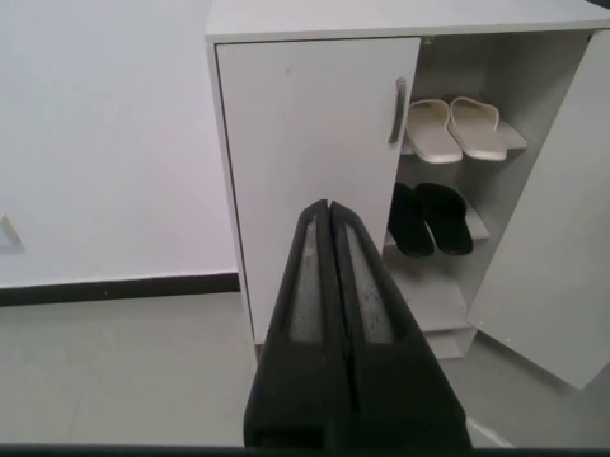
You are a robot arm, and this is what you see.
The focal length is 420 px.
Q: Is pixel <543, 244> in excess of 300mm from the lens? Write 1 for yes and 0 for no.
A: 1
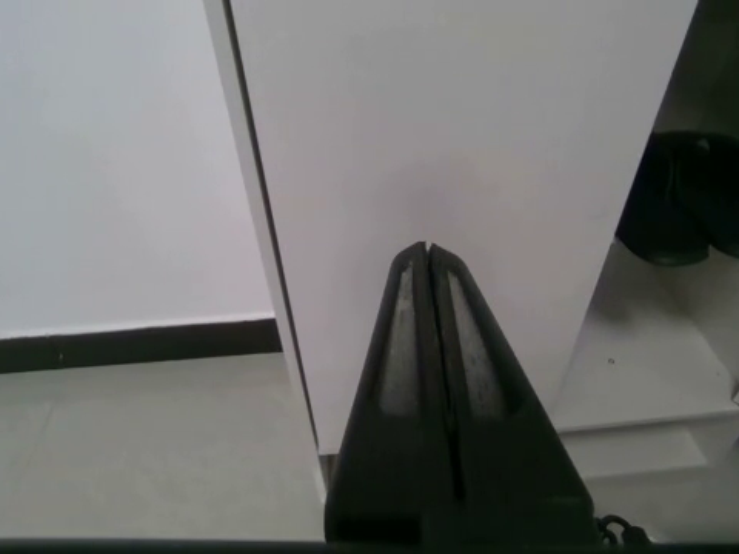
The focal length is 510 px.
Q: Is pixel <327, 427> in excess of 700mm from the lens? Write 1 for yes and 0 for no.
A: 0
